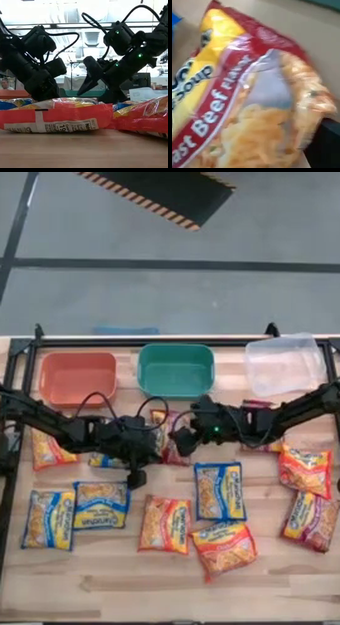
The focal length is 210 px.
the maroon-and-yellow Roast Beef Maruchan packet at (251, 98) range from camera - 0.098 m
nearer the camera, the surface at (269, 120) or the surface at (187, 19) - the surface at (269, 120)
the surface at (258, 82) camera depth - 0.100 m
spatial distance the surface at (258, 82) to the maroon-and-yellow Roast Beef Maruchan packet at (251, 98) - 0.008 m
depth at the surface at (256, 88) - 0.099 m
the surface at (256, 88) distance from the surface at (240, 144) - 0.027 m
